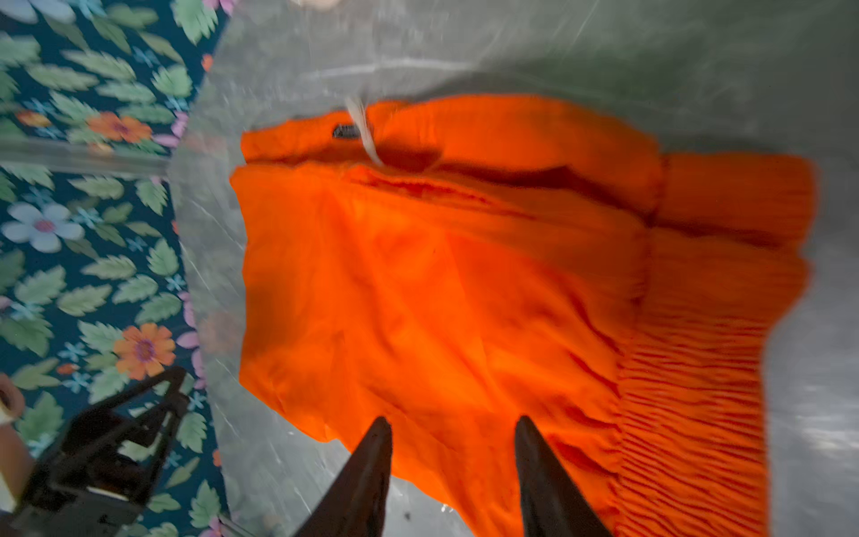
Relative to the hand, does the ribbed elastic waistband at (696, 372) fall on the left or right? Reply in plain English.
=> To center on the ribbed elastic waistband at (696, 372), the arm must translate right.
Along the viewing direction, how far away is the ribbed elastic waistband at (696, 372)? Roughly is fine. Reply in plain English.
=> The ribbed elastic waistband at (696, 372) sits 118 mm from the camera.
